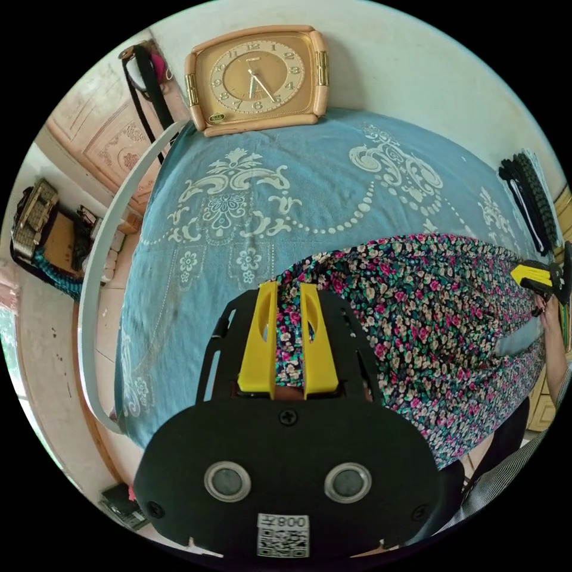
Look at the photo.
The spot at pixel column 297, row 213 is more remote from the camera than the spot at pixel column 326, row 386 by 0.272 meters.
Of the spot at pixel column 325, row 428 and the spot at pixel column 175, row 378, the more remote from the camera is the spot at pixel column 175, row 378.
In this image, the depth of the spot at pixel column 205, row 224 is roughly 0.349 meters.
distance from the spot at pixel column 205, row 224 to the spot at pixel column 297, row 139 is roughly 0.398 meters
The spot at pixel column 297, row 139 has a depth from the camera of 0.404 meters.
